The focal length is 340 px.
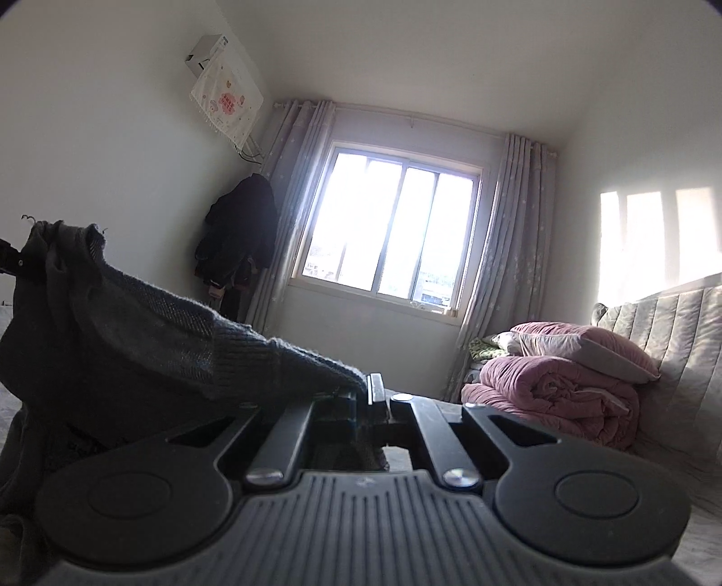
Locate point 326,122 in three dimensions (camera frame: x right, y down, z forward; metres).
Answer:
(-0.326, -1.611, 2.732)

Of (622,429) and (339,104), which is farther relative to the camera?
(339,104)

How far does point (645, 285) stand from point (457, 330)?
1.525m

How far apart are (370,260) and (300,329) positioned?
818 millimetres

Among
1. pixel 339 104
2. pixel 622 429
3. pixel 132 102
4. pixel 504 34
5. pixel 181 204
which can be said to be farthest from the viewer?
pixel 339 104

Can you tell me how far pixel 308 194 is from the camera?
105.99 inches

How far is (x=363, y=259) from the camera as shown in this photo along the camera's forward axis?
282.0 cm

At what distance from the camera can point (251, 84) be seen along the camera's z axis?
210.1 cm

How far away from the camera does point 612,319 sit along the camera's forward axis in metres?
1.251

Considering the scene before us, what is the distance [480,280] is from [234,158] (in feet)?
7.237

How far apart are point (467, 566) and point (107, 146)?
206.5 cm

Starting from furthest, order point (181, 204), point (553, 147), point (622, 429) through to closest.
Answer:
point (553, 147)
point (181, 204)
point (622, 429)

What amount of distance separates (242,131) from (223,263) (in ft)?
3.419

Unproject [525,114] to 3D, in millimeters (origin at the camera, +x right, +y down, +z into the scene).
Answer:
(1333, -1512, 2196)

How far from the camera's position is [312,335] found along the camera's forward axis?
263.2 centimetres

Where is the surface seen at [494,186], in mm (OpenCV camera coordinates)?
(1127, -969, 2588)

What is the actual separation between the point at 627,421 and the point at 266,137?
3.283 metres

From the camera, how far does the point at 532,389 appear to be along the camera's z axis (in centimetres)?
88.4

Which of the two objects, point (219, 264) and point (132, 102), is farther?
point (219, 264)

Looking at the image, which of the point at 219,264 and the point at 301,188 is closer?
the point at 219,264

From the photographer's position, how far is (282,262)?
2.594m

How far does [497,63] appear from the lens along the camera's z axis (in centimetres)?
177.2

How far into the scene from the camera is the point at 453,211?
2764mm
